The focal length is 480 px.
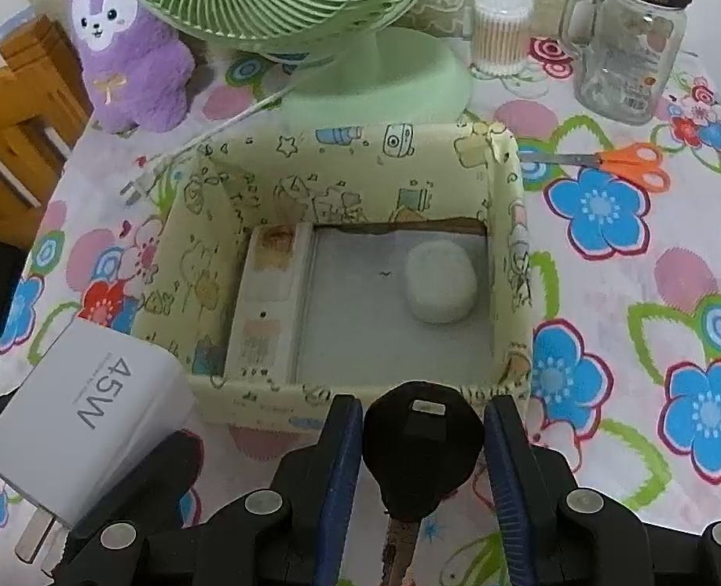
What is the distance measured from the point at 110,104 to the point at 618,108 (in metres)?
0.483

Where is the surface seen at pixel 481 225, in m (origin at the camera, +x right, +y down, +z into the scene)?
(0.082, -0.046, 0.321)

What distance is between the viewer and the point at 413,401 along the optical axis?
11.9 centimetres

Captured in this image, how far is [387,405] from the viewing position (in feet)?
0.396

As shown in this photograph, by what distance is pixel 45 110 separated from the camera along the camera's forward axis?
1.619 feet

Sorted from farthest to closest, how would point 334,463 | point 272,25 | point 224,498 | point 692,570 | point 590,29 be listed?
point 590,29 → point 224,498 → point 272,25 → point 334,463 → point 692,570

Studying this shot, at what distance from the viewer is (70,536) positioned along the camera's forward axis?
86mm

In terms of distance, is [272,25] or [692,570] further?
[272,25]

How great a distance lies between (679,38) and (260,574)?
41.1 centimetres

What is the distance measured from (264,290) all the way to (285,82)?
257 mm

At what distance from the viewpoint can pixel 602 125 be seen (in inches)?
14.46

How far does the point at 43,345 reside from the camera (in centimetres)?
36.3

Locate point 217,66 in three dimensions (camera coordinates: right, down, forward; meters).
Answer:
(-0.171, -0.256, 0.495)

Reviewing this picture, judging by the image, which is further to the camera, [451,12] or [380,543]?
[451,12]

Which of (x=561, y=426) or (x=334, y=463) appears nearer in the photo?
(x=334, y=463)

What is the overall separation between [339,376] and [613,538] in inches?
9.49

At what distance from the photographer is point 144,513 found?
10.2cm

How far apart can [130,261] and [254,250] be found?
0.453ft

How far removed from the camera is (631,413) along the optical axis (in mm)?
259

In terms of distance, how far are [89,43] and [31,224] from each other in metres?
0.523

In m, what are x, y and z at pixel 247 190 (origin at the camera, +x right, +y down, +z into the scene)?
(-0.078, -0.068, 0.316)

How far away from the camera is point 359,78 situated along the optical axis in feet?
1.264

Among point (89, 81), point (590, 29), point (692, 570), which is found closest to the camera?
point (692, 570)
